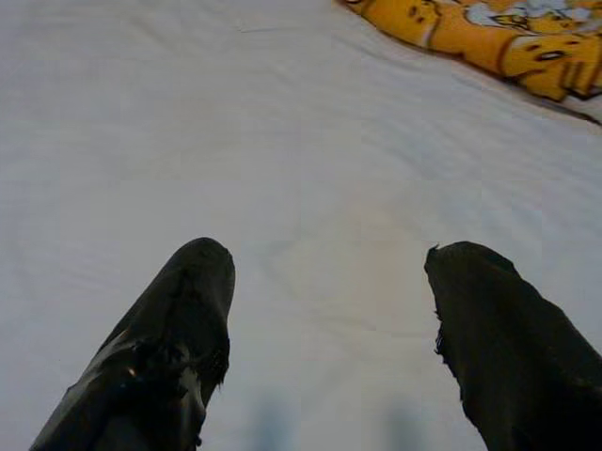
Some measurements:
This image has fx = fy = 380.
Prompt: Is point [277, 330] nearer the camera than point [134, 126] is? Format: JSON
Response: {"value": true}

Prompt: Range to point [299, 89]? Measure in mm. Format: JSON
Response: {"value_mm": 441}

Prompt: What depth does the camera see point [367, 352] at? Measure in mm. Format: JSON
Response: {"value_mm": 229}

